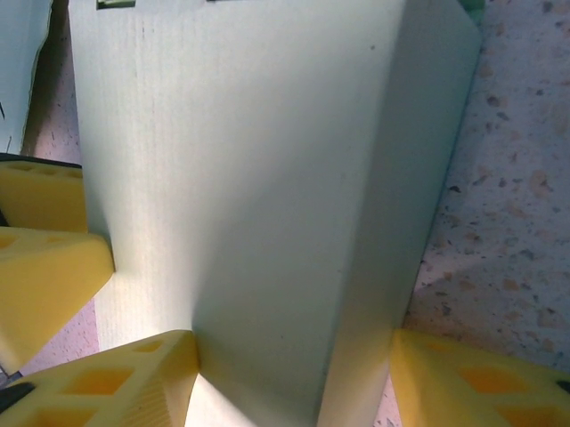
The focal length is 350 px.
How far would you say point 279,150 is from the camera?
0.060 m

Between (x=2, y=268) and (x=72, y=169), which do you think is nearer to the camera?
(x=2, y=268)

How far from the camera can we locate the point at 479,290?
8.3 cm

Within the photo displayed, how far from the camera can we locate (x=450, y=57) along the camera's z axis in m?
0.061

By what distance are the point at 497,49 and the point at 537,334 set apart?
0.062m

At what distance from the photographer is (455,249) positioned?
0.277ft

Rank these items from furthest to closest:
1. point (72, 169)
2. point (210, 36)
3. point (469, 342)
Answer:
point (72, 169), point (469, 342), point (210, 36)

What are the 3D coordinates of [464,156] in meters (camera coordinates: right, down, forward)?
(0.041, -0.014, 0.079)

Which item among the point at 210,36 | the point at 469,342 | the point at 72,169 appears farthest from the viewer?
the point at 72,169

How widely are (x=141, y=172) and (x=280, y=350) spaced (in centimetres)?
5.8

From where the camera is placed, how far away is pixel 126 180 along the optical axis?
9.7cm

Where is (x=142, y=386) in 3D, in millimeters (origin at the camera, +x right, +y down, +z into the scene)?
(-26, 31, 64)

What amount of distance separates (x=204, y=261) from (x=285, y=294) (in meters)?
0.024

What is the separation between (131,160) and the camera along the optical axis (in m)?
0.093

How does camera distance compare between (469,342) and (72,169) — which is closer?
(469,342)

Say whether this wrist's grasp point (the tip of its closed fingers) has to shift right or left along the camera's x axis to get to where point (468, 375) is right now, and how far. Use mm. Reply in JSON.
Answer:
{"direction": "right", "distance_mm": 36}

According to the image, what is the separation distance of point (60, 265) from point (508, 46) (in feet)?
0.405

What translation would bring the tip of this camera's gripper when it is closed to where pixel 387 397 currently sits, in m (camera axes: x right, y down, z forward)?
(0.029, 0.020, 0.012)

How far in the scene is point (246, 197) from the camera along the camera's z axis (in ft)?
0.221

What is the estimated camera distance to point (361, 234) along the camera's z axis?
56 mm

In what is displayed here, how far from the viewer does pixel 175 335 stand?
0.280ft

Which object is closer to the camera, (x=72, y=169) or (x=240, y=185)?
(x=240, y=185)

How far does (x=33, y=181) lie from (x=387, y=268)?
0.150 meters

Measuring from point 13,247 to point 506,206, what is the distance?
12.4 centimetres

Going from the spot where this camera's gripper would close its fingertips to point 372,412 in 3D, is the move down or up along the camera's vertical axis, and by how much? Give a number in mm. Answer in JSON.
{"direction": "down", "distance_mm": 22}

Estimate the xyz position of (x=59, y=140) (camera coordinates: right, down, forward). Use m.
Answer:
(-0.151, -0.051, 0.229)

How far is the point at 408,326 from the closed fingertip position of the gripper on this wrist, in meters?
0.033
